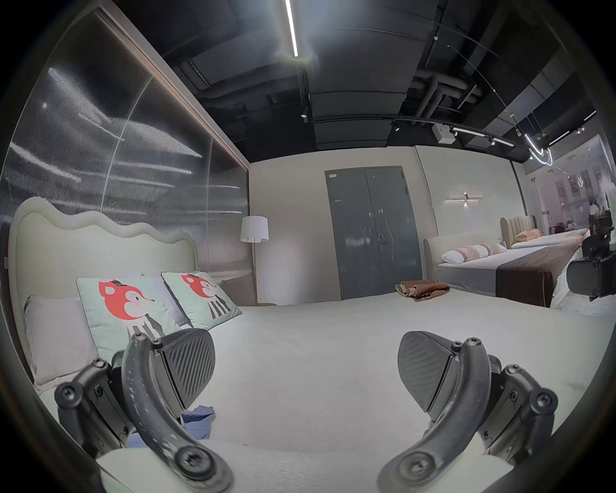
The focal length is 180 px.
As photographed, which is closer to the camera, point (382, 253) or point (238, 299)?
point (238, 299)

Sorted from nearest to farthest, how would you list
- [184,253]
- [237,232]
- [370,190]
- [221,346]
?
1. [221,346]
2. [184,253]
3. [237,232]
4. [370,190]

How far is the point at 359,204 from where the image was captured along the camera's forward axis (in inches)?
116.19

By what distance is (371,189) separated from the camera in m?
2.952

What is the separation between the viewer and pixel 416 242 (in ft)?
9.238

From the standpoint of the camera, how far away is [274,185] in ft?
10.216

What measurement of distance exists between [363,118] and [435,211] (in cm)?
205.7

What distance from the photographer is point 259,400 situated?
0.992 ft

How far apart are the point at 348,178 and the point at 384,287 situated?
1.966m

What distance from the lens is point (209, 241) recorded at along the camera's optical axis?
1836 millimetres

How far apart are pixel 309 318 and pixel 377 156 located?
3.175 m

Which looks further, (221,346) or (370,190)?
(370,190)

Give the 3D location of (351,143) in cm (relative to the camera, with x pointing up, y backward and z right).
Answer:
(185.8, -293.6, 77.6)

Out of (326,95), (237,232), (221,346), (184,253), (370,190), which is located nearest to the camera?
(221,346)

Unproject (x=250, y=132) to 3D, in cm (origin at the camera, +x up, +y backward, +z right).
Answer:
(242.7, -327.7, -123.5)

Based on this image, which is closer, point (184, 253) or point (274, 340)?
point (274, 340)

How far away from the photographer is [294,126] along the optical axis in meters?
3.172

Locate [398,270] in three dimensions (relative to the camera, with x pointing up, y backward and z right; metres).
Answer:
(-0.403, -2.813, 1.512)

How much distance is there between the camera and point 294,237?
2.983 m

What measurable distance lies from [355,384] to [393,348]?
0.668ft

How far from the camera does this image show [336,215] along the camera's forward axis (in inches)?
116.88

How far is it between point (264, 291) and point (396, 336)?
262.6 cm

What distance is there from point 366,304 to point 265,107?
365.0 cm
